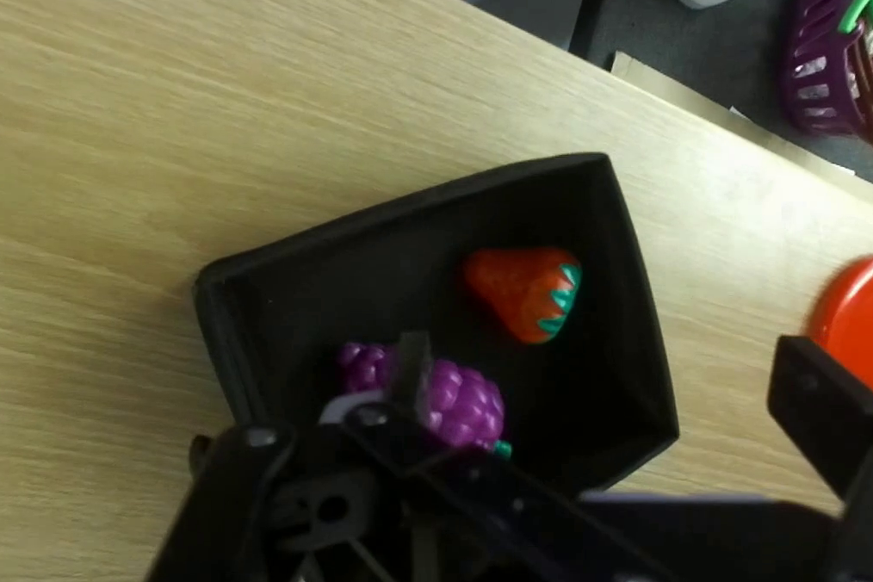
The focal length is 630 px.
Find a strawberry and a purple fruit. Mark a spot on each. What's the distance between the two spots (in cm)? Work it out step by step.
Strawberry: pixel (526, 280), depth: about 26.8 cm
Purple fruit: pixel (465, 420), depth: about 25.4 cm
Difference in the image plane: about 6.2 cm
Depth difference = 26.8 - 25.4 = 1.4 cm
Straight-line distance = sqrt(difference in the image plane^2 + depth difference^2) = sqrt(6.2^2 + 1.4^2) = 6.4 cm
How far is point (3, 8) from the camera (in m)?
0.224
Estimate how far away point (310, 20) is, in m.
0.266
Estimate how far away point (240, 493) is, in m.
0.093
